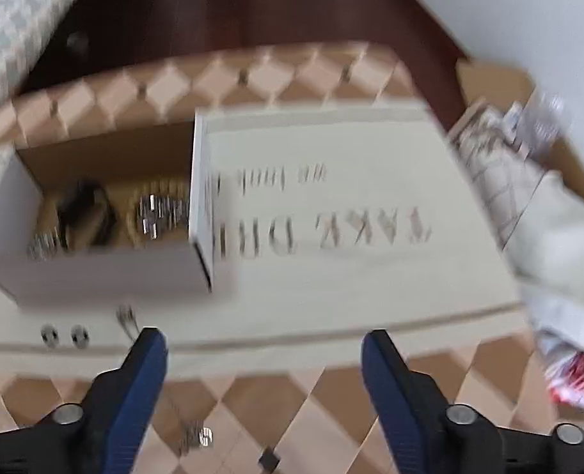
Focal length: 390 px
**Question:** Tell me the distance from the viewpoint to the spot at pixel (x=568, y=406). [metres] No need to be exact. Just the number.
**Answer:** 0.53

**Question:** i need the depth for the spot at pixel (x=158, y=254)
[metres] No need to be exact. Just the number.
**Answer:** 0.24

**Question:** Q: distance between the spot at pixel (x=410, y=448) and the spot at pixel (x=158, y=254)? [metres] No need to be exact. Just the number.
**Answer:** 0.20

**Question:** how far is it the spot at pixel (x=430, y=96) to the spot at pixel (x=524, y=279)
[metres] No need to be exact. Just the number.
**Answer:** 0.75

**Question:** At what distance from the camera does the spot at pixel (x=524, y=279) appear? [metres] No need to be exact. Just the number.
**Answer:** 0.62

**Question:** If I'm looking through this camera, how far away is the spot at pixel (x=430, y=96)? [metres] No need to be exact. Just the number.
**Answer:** 1.15

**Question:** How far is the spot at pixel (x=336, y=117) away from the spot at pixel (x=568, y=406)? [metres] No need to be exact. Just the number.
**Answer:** 0.64

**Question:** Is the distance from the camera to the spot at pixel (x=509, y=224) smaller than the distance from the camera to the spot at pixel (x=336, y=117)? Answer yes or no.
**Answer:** no

